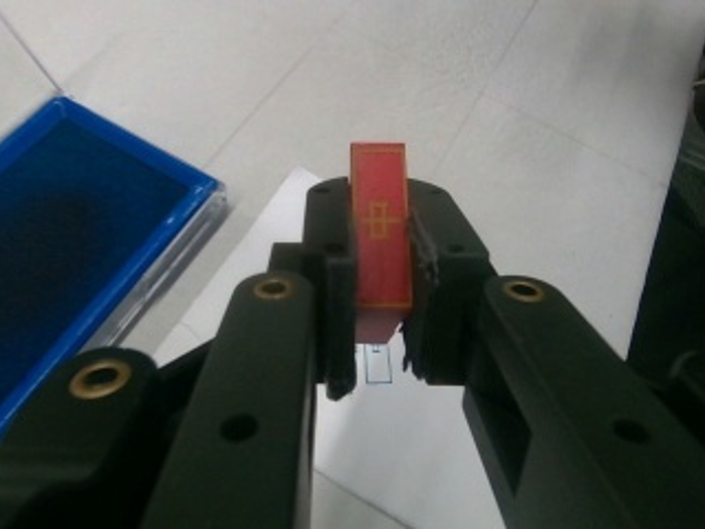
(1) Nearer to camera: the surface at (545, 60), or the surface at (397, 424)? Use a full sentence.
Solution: The surface at (545, 60) and the surface at (397, 424) differ in depth, and the closer of them is the surface at (397, 424).
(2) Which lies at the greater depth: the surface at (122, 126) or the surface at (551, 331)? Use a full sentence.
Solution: Comparing how far the surface at (122, 126) and the surface at (551, 331) are from the camera, the farther is the surface at (122, 126).
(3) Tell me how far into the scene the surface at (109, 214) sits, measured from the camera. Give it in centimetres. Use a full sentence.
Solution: Seen from the camera, the surface at (109, 214) lies at a depth of 18 cm.
